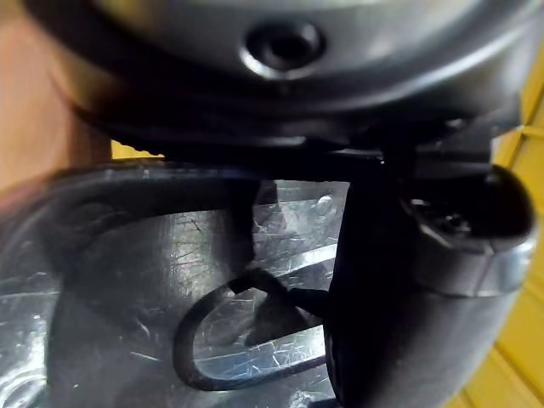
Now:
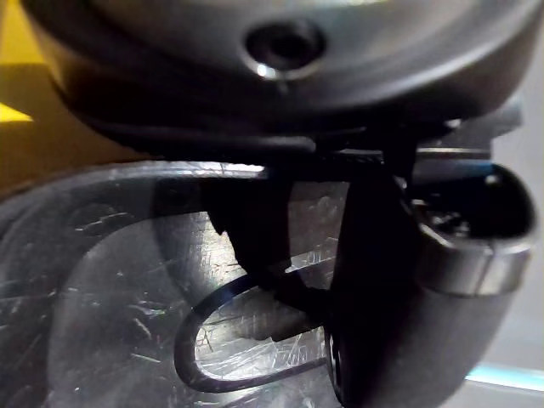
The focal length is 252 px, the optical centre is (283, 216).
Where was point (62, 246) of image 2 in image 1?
on the gripper
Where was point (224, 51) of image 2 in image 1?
on the gripper
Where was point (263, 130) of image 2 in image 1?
on the gripper
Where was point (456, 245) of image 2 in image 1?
on the gripper
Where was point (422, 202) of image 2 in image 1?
on the gripper
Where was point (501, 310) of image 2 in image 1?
on the gripper
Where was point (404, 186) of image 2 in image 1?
on the gripper
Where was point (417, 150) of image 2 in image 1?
on the gripper
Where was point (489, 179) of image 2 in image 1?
on the gripper
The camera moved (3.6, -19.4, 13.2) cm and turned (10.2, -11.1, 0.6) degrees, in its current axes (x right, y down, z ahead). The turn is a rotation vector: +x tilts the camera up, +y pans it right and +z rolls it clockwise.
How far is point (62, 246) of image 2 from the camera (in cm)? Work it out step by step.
In image 1: it moves with the camera, so can't triangulate
Depth ≈ 5.8 cm
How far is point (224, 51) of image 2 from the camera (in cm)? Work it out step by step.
In image 1: it moves with the camera, so can't triangulate
Depth ≈ 3.6 cm
